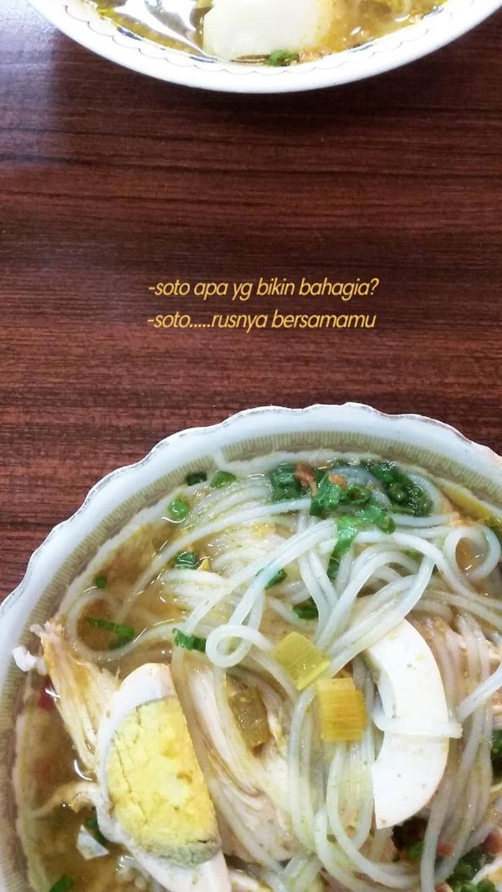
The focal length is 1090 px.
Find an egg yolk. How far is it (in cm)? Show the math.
Pixel: (161, 784)
Endpoints: (138, 707), (185, 865)
Size in pixels = √((185 - 138)² + (865 - 707)²) = 165 px
True size ≈ 3.5 cm
Distance = focal length × true size / size in pixels = 1090 × 3.5 / 165 = 23.1 cm
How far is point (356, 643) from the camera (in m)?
0.24
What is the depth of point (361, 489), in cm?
25.1
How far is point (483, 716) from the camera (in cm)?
24.4
